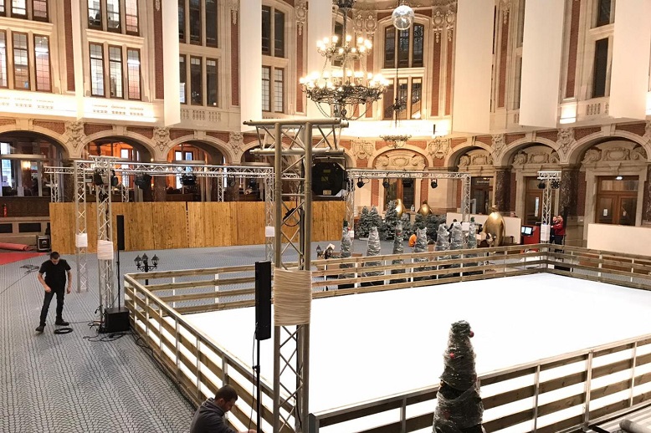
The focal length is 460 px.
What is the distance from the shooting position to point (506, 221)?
20.7m

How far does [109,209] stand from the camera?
964 cm

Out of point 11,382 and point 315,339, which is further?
point 315,339

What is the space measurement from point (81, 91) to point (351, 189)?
40.7ft

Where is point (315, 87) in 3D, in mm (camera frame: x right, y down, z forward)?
(-287, -3860, 13680)

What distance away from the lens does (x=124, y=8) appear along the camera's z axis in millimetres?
21312

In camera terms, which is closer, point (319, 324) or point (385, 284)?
point (319, 324)

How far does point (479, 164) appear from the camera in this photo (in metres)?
26.3

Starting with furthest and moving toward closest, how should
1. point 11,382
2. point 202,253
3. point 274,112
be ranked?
point 274,112 > point 202,253 > point 11,382

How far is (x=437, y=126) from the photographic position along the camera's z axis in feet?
87.9

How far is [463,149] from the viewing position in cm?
2641

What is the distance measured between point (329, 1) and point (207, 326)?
62.7 feet

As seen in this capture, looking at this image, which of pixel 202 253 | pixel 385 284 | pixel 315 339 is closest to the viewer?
pixel 315 339

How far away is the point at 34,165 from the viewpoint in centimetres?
2562

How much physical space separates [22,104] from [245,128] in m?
9.37

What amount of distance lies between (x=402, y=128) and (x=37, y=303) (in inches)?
838

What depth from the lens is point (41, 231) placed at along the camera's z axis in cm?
2052

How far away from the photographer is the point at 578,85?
20500 mm

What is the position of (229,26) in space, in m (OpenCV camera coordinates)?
(-4.92, -9.77, 23.52)

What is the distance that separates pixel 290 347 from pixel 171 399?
211 cm

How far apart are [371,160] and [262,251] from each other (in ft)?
35.7

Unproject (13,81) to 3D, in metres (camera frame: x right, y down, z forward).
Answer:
(-13.10, -5.68, 19.25)

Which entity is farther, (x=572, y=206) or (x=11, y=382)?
(x=572, y=206)
